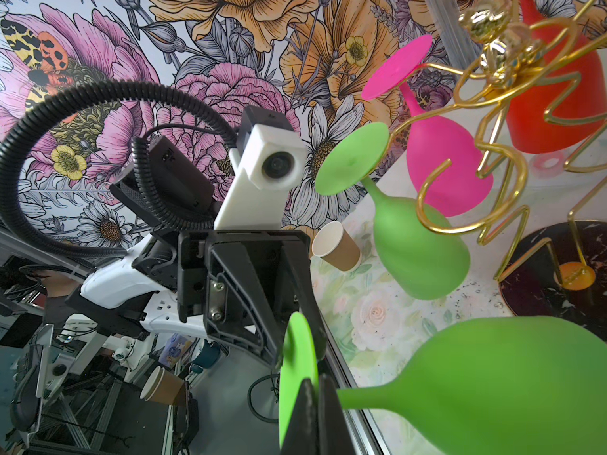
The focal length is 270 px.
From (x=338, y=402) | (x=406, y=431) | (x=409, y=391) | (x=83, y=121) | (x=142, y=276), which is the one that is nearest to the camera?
(x=338, y=402)

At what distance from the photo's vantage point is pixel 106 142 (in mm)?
589

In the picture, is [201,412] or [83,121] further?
[201,412]

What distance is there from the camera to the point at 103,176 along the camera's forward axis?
61.0cm

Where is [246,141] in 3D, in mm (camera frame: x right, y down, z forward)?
(-34, -48, 164)

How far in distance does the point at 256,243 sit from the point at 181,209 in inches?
3.50

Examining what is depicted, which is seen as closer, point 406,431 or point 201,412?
point 406,431

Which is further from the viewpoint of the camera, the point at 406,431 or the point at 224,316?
the point at 406,431

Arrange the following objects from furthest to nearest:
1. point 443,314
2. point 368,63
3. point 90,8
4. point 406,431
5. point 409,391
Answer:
point 368,63, point 90,8, point 443,314, point 406,431, point 409,391

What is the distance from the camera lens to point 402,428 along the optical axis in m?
0.351

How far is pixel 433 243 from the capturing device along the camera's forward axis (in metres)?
0.244

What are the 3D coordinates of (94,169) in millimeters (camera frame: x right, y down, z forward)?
(-446, -115, 601)

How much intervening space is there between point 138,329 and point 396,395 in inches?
18.68

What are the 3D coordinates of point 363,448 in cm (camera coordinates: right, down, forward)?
(8.9, 30.5, 37.4)

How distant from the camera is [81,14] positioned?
51.4cm

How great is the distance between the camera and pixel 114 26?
1.739 ft

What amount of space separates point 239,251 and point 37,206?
0.673 m

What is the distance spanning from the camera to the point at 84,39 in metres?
0.525

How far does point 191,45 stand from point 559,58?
24.35 inches

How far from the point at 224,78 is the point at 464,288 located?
2.011 ft

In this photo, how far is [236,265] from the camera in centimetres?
16.8

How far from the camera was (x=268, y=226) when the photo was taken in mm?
217

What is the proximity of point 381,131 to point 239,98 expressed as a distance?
50.4cm
